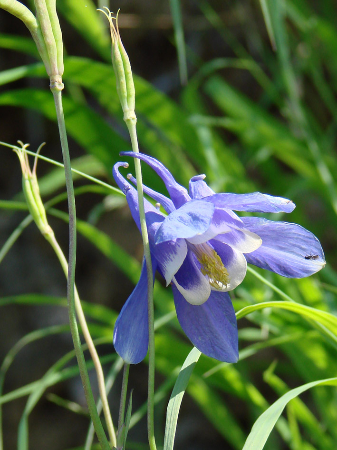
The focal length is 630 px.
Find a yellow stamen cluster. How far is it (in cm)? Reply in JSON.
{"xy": [212, 266], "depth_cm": 16.2}
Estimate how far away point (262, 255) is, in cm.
16.1
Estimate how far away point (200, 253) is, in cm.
16.3
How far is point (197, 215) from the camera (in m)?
0.139
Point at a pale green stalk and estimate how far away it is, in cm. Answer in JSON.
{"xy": [87, 340], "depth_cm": 15.2}
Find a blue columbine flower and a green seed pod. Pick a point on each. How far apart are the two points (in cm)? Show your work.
Blue columbine flower: pixel (207, 259), depth ~ 16.2 cm
Green seed pod: pixel (121, 68), depth ~ 14.4 cm
Gap in the image plane ~ 4.9 cm
Depth gap = 16.2 - 14.4 = 1.8 cm
Total distance = sqrt(gap in the image plane**2 + depth gap**2) = sqrt(4.9**2 + 1.8**2) = 5.2 cm
